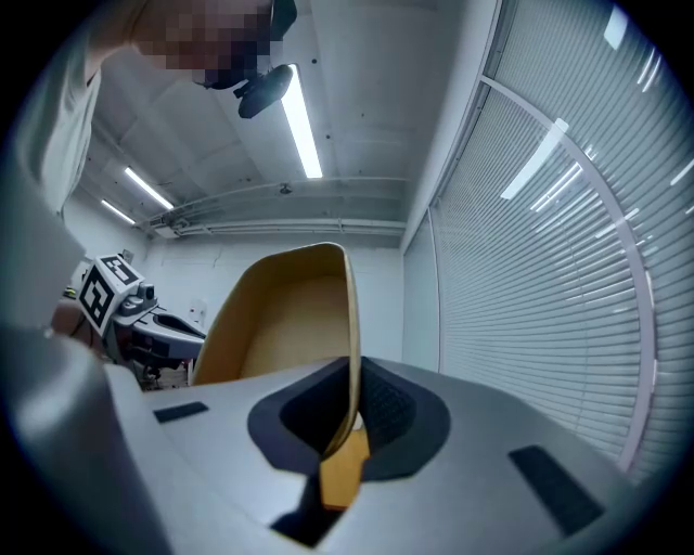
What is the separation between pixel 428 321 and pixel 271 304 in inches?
56.79

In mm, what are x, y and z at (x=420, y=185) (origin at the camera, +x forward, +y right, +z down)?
(1648, 812, -1030)

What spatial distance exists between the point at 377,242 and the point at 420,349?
198.0 cm

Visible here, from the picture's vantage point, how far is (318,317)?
6.10 inches

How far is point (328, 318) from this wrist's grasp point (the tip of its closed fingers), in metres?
0.051

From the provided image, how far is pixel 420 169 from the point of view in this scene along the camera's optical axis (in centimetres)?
161.3

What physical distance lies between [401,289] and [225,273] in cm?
348.1

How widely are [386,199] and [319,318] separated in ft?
10.184

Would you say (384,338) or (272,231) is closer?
(384,338)

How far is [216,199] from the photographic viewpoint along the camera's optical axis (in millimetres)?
2948

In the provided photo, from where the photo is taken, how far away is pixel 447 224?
1088mm

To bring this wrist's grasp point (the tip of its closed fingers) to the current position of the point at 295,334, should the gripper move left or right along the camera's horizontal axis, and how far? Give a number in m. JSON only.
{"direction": "left", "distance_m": 0.044}

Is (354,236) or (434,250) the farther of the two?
(354,236)

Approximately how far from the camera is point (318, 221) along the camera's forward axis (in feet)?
7.963

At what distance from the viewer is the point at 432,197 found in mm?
1289

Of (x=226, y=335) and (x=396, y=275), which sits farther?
(x=396, y=275)

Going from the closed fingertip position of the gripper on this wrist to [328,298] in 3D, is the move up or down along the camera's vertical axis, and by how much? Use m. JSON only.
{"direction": "up", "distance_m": 0.030}

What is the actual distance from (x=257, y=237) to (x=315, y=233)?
1.307 metres

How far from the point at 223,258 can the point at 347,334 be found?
409.2cm

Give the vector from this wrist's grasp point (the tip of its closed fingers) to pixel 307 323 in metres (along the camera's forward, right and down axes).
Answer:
(0.046, -0.033, -0.007)

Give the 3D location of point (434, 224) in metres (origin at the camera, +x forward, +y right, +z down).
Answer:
(1.312, 0.749, -0.450)

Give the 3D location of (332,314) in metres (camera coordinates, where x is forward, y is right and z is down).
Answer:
(0.155, -0.016, 0.038)

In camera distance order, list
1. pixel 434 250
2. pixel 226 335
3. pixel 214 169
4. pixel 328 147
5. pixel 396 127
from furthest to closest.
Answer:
pixel 214 169 → pixel 328 147 → pixel 396 127 → pixel 434 250 → pixel 226 335

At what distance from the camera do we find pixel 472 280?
773mm

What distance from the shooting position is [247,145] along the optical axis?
80.77 inches

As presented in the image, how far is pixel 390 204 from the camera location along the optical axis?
2799 mm

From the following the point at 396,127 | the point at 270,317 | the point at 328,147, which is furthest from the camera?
the point at 328,147
